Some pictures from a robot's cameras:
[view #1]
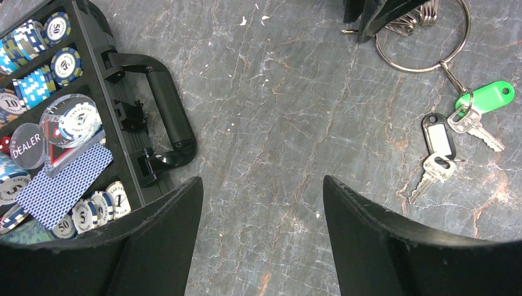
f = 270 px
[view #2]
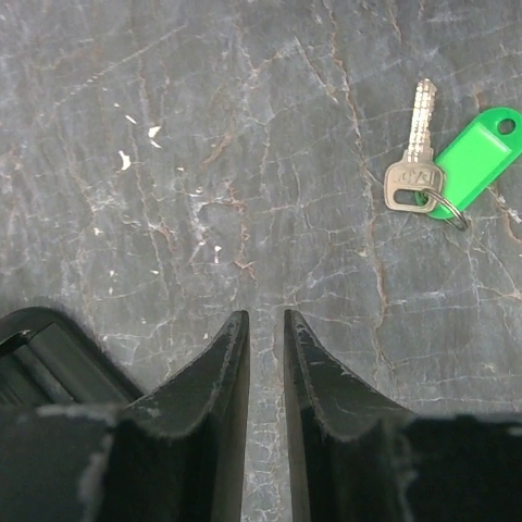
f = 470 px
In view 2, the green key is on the right.
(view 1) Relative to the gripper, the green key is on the right.
